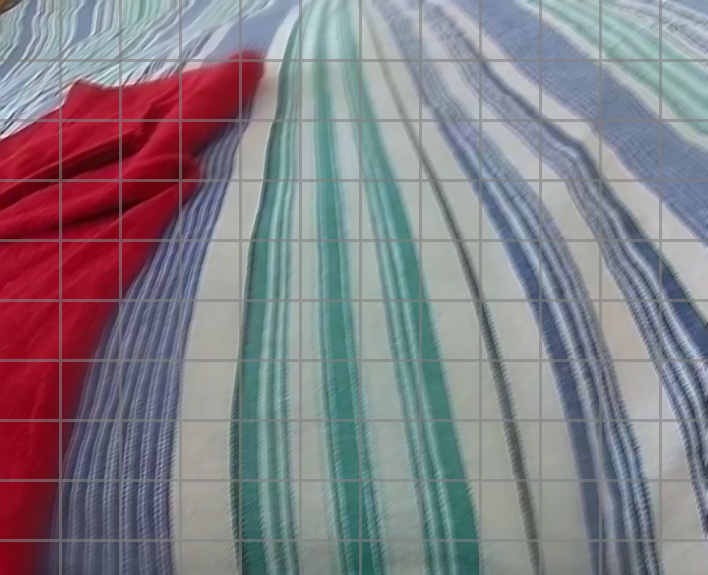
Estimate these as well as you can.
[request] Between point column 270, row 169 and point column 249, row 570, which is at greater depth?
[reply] point column 270, row 169
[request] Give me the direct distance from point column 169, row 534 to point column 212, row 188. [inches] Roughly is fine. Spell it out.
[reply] six inches
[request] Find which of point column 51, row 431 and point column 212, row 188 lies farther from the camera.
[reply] point column 212, row 188
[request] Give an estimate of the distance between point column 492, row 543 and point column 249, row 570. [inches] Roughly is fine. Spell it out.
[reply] two inches
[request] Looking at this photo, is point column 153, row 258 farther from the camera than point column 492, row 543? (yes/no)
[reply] yes
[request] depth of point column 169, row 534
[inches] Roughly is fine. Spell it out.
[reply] four inches
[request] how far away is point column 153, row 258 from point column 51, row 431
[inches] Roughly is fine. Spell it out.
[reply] three inches
